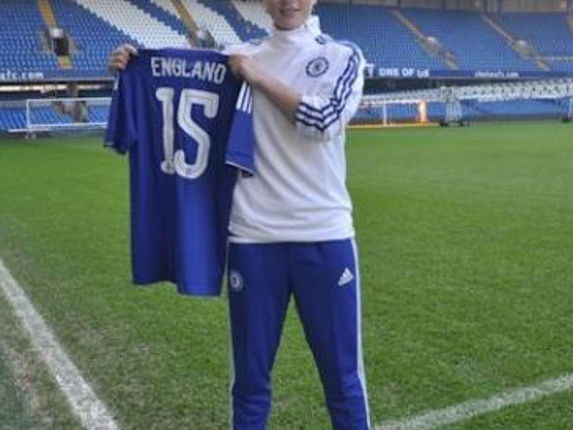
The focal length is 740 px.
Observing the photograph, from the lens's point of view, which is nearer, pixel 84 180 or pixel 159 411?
pixel 159 411

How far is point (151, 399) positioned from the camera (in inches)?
145

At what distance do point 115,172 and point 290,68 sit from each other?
14.1 m

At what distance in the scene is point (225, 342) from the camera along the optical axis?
4.60m

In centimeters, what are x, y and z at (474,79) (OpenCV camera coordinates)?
(1242, -894, 4870)

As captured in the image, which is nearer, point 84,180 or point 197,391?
point 197,391

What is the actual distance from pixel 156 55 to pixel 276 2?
59cm

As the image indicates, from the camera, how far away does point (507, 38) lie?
5288 cm

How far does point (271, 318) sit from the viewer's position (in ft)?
8.63

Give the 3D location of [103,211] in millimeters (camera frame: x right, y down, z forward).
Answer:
(-2561, -45, 10297)

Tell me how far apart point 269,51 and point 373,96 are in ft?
130

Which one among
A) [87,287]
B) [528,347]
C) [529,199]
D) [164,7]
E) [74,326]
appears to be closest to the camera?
[528,347]

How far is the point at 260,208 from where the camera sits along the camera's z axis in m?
2.53

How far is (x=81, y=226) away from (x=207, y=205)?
6820mm

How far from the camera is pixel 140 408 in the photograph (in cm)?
357

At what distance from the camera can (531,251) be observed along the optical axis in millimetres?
6772

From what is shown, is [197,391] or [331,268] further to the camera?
[197,391]

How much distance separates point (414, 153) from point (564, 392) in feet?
52.8

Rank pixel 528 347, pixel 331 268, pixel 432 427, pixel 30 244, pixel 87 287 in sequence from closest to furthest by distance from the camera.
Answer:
pixel 331 268, pixel 432 427, pixel 528 347, pixel 87 287, pixel 30 244

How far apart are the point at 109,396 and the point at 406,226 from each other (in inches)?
205

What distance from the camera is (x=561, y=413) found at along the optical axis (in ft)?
11.0

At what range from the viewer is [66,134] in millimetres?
36252

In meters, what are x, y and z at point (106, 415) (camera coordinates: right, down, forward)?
(-0.85, 0.94, 3.51)
